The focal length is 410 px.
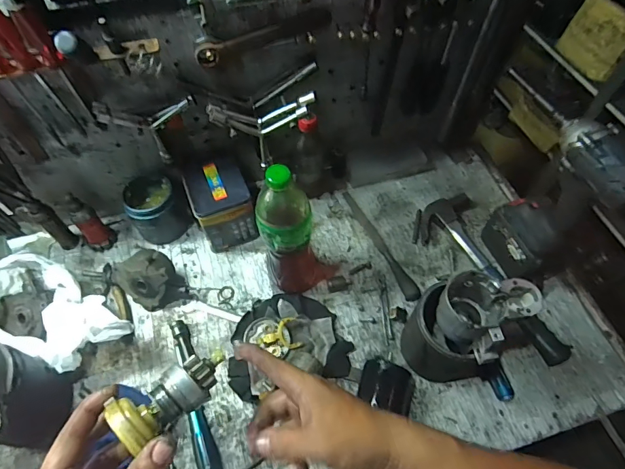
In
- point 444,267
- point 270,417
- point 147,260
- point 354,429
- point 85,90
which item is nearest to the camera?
point 354,429

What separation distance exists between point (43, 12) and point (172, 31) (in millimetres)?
142

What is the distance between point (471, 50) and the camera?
68.0cm

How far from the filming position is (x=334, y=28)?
0.60m

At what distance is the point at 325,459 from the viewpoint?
338 mm

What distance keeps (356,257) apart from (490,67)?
423 mm

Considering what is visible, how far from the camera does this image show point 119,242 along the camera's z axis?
30.01 inches

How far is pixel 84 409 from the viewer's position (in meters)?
0.33

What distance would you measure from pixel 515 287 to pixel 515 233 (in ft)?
0.60

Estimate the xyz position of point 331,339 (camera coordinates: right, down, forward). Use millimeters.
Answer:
(30, 167, 647)

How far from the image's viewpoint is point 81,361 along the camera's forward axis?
63.9 centimetres

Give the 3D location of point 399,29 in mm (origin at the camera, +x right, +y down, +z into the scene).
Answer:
(125, -295, 586)

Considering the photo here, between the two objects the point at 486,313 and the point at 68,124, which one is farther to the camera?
the point at 68,124

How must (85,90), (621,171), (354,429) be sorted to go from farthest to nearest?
(85,90) > (621,171) > (354,429)

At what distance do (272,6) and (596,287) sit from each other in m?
1.60

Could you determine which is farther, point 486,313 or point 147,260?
point 147,260

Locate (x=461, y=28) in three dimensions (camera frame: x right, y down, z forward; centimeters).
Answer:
(23.1, -31.9, 63.2)

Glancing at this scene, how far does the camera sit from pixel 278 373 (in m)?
0.40

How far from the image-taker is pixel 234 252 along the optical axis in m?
0.75

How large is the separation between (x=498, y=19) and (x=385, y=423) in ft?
2.05

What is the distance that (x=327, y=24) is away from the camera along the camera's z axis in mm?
576

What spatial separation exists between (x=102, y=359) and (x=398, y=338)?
1.551ft
